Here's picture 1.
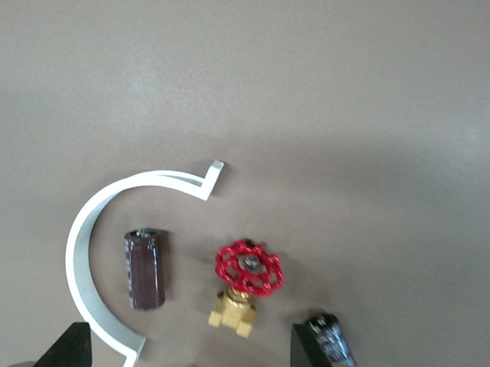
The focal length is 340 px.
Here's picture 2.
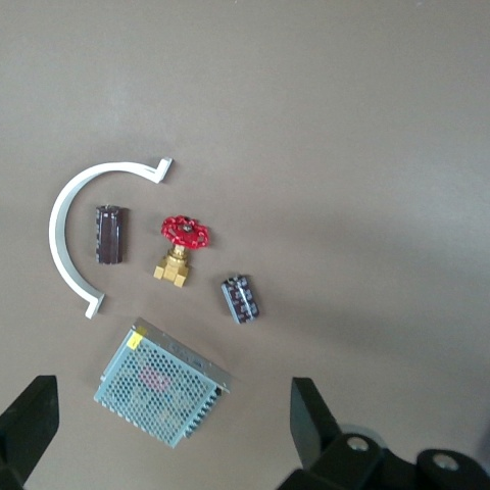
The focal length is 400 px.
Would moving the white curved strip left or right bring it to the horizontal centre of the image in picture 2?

right

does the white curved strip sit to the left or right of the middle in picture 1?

left

